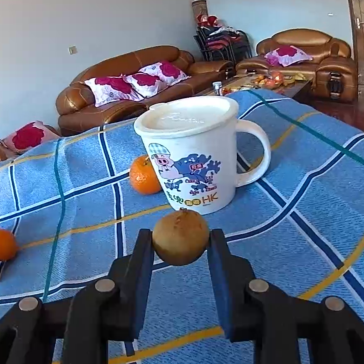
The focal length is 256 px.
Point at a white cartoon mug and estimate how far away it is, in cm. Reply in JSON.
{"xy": [196, 159], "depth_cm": 21.4}
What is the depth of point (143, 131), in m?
0.215
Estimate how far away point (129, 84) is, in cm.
244.1
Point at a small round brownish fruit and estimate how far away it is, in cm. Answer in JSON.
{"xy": [181, 237], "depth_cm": 10.4}
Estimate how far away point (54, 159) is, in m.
0.344
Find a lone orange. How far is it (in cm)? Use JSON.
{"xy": [144, 175], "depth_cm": 28.8}
